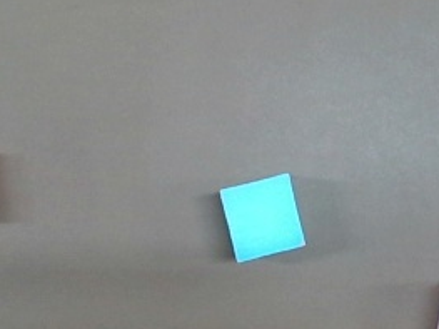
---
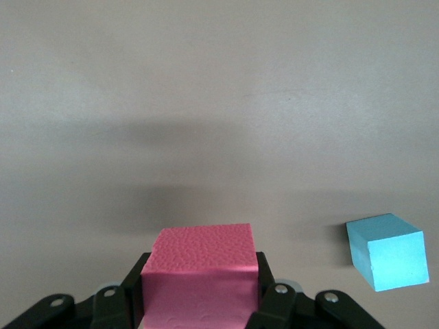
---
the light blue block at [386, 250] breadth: 8.0 cm
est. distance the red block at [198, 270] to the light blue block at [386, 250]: 24.9 cm
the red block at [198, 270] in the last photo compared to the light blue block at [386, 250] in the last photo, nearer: the red block
